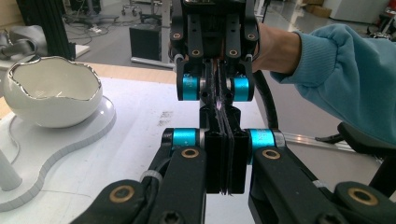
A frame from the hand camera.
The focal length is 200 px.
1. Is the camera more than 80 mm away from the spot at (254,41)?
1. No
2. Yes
2. Yes
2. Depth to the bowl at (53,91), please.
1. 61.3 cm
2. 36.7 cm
2. 36.7 cm
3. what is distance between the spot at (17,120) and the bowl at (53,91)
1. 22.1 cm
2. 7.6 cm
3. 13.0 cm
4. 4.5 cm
2. 7.6 cm
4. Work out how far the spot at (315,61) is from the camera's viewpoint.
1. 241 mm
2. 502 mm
1. 241 mm
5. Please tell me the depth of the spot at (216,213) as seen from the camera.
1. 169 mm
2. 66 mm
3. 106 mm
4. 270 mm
4. 270 mm
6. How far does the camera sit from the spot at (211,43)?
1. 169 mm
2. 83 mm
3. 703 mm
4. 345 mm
1. 169 mm
